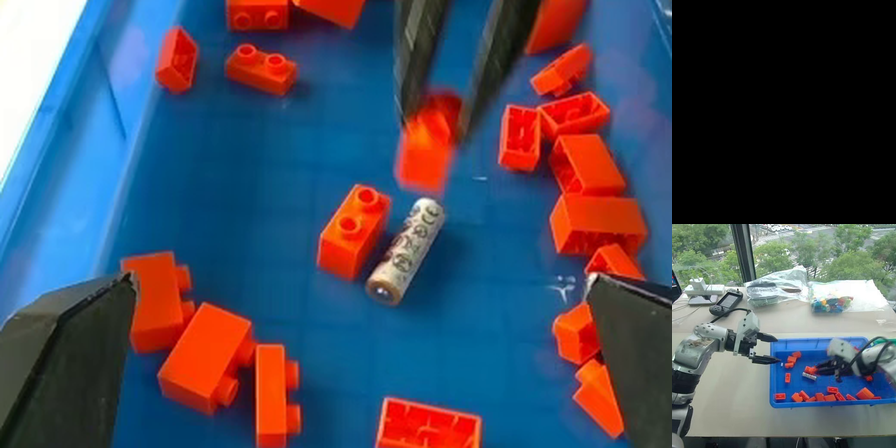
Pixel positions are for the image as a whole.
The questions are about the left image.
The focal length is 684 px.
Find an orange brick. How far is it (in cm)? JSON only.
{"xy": [352, 228], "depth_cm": 24.1}
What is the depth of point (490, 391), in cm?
22.0
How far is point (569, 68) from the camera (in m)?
0.308
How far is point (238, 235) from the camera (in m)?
0.257
